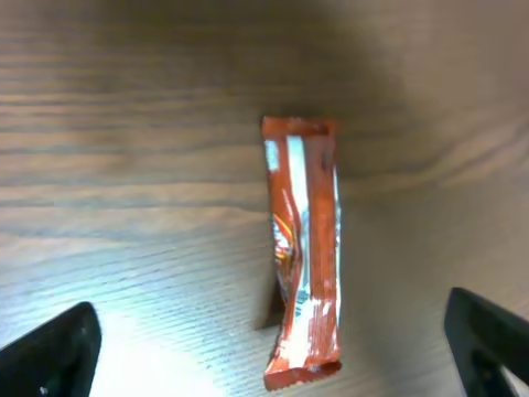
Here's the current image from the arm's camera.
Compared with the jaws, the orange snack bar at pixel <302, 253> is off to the right.
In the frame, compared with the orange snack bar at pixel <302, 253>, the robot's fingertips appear lower.
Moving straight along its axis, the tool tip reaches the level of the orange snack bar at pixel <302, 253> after 12 centimetres.
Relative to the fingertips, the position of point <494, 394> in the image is lower.
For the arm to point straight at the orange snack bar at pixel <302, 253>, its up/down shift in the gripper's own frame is 5 centimetres down.
